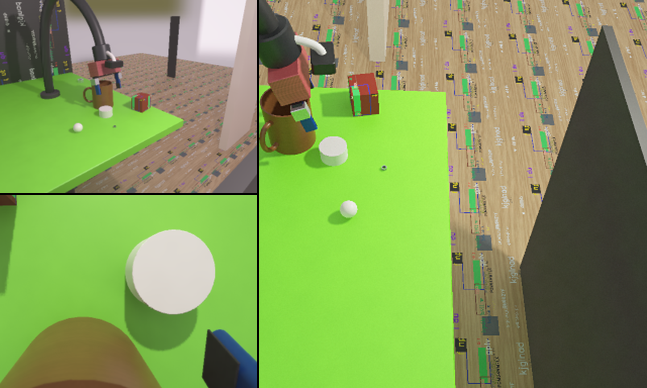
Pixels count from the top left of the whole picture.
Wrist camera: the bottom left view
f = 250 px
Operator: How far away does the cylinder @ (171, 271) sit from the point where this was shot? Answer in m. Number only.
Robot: 0.15
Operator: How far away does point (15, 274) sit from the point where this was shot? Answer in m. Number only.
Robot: 0.16
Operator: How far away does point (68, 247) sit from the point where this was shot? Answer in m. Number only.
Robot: 0.17
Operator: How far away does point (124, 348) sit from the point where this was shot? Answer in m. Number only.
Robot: 0.13
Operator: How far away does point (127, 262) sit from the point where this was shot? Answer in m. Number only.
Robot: 0.17
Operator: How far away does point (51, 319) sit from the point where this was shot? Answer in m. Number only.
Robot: 0.17
